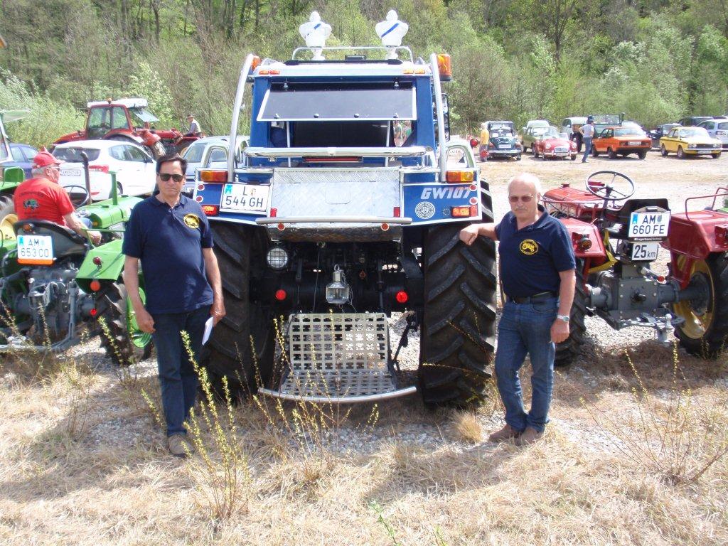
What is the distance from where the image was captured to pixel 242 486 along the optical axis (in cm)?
354

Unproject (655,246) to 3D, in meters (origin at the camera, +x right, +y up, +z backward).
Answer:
(2.41, 0.22, -5.34)

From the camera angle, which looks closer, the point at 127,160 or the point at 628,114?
the point at 127,160

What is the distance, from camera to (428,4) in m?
47.5

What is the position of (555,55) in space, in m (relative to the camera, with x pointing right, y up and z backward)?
(14.89, 16.88, -50.06)

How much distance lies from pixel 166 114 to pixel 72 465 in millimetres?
26695

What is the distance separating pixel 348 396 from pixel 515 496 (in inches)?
49.0

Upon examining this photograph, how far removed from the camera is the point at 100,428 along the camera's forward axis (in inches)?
174

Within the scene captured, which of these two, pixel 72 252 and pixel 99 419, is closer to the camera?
pixel 99 419

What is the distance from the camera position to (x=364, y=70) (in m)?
4.88

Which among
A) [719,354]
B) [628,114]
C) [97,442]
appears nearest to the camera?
[97,442]

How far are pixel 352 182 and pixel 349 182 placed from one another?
2cm

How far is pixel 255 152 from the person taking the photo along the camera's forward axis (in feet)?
14.1

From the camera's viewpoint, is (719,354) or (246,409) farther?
(719,354)

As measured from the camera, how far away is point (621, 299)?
5.41 meters

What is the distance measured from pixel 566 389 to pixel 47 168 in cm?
491

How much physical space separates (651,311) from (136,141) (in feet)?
53.7

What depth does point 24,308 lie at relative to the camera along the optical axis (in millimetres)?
5695

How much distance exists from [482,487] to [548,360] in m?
0.87

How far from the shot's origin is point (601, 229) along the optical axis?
5.74 meters

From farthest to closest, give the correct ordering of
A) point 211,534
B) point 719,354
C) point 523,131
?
point 523,131 > point 719,354 > point 211,534

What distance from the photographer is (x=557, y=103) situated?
3981 centimetres

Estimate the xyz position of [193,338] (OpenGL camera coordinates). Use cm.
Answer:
(-106, -41, -402)
